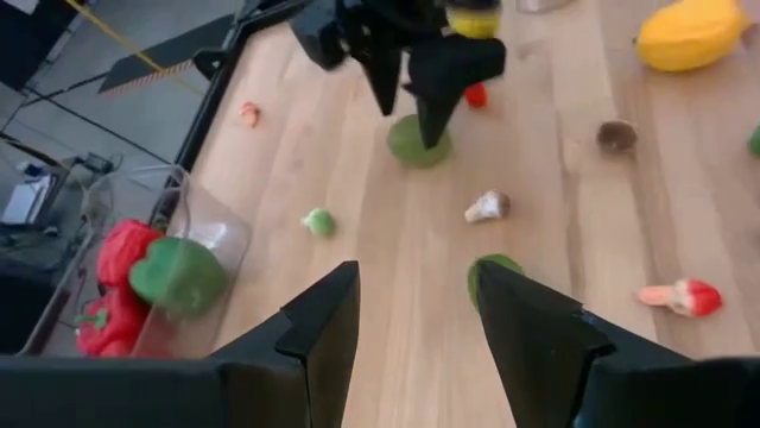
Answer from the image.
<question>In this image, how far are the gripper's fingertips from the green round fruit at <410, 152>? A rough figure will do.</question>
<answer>Around 27 cm to the green round fruit at <410, 152>.</answer>
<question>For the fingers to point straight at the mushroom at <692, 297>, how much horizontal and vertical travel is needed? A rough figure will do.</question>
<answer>18 cm right and 7 cm down, roughly.</answer>
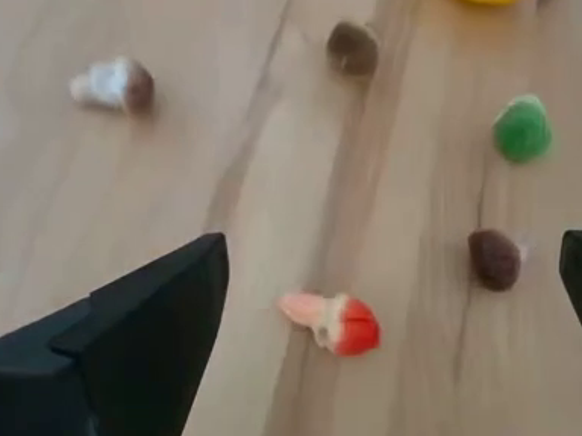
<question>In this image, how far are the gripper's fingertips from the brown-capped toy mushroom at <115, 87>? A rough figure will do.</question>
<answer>Around 16 cm to the brown-capped toy mushroom at <115, 87>.</answer>
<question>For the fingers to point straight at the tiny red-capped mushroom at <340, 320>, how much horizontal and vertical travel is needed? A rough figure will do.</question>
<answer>1 cm left and 6 cm down, roughly.</answer>
